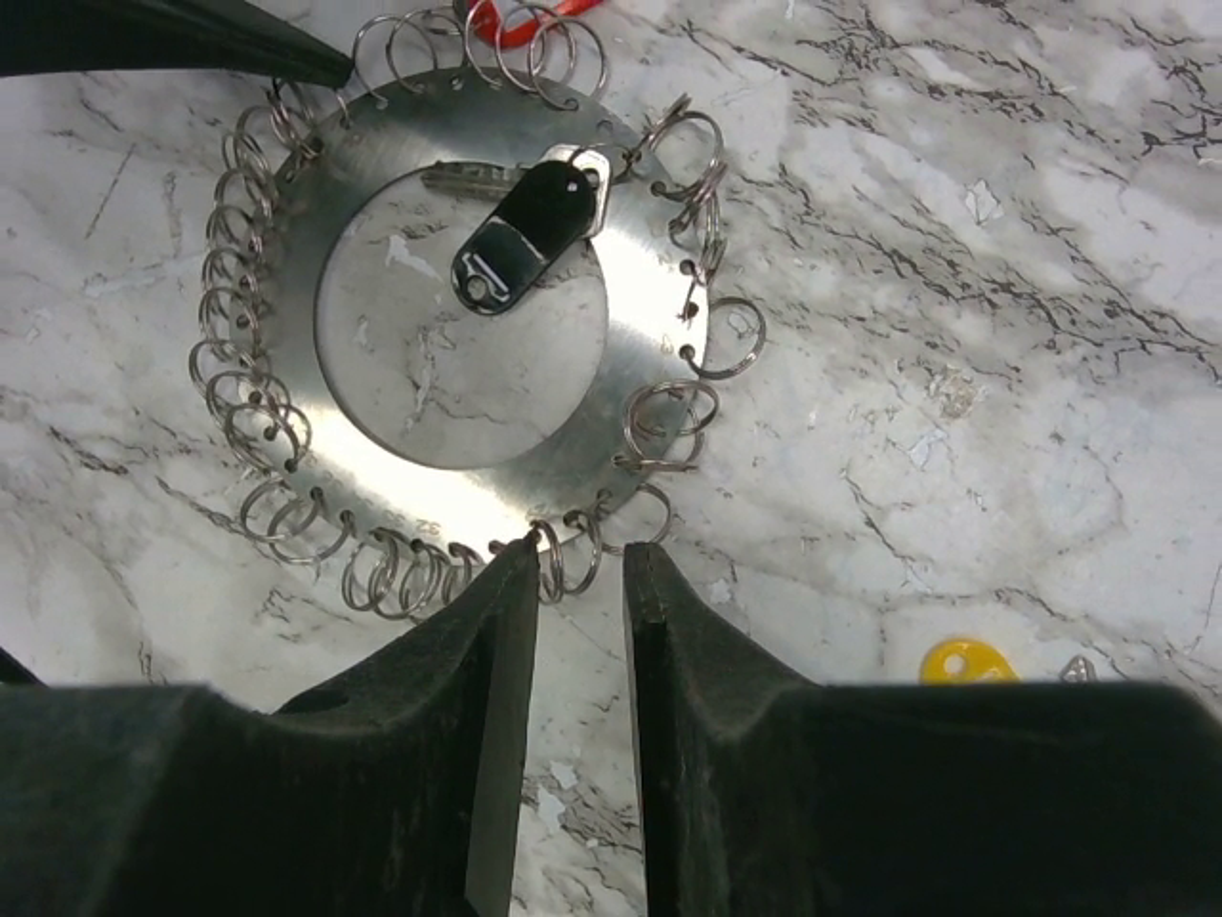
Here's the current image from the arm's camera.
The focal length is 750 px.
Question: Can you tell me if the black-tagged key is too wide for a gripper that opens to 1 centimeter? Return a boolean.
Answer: True

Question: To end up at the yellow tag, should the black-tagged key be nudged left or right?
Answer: Right.

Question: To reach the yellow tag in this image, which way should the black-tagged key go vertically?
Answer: Down.

